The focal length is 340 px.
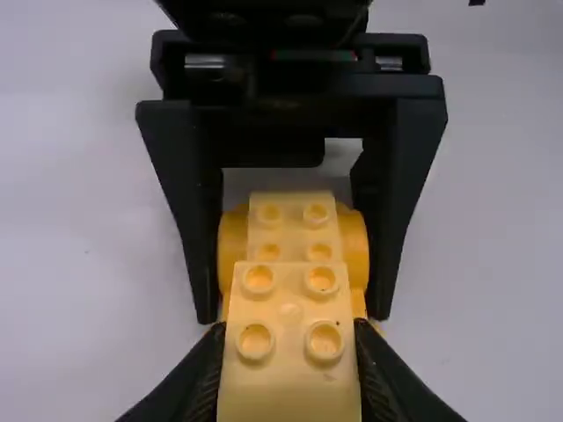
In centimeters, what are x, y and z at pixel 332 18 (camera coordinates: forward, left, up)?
(7.8, -1.0, 4.5)

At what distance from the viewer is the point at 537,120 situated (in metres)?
0.224

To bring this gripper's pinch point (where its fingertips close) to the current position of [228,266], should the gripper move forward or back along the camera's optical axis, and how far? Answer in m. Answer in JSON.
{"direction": "forward", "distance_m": 0.025}

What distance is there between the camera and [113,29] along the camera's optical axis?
0.935 feet

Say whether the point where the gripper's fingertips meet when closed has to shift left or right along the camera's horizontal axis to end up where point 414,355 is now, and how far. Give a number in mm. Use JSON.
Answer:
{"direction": "right", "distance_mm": 48}

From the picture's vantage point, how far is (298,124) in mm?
132

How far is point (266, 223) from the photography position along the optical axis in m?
0.117

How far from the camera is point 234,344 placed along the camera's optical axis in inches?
3.20

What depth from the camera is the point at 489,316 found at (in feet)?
0.467

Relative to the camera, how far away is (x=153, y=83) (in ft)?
0.782

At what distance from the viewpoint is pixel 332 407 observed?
75 mm

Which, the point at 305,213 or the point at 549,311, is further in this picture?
the point at 549,311

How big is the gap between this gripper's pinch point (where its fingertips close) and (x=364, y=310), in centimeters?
3.4

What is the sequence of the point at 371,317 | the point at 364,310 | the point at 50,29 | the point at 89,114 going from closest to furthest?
the point at 364,310 → the point at 371,317 → the point at 89,114 → the point at 50,29

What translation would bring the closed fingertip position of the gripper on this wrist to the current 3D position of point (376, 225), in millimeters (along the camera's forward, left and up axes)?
(32, -32, 30)

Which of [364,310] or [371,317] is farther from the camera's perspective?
[371,317]

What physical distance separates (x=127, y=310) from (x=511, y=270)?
169 mm

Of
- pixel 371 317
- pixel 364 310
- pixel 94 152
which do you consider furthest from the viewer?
pixel 94 152

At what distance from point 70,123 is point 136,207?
8.7 centimetres

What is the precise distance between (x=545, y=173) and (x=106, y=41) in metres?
0.325

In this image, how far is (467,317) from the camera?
142 mm

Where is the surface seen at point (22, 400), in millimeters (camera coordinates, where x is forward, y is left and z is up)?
(119, 93, -65)

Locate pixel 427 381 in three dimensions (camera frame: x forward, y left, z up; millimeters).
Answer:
(127, -51, -62)

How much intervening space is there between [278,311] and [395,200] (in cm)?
5.9

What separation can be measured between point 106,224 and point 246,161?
76mm

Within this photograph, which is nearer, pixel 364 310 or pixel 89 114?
pixel 364 310

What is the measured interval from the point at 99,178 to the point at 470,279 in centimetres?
19.2
